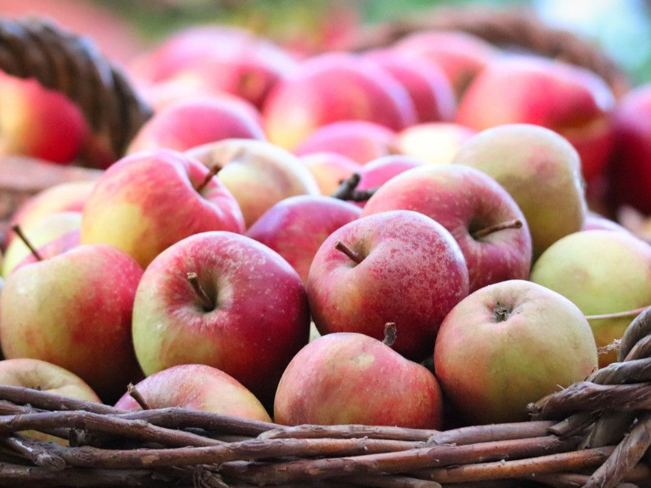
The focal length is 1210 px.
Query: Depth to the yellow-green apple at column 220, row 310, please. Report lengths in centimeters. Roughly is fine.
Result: ~50 cm
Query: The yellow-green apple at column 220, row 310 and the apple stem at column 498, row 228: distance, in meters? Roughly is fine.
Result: ~0.13 m
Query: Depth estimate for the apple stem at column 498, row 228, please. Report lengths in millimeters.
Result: ~532 mm
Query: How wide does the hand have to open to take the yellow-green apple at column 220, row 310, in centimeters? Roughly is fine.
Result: ~7 cm
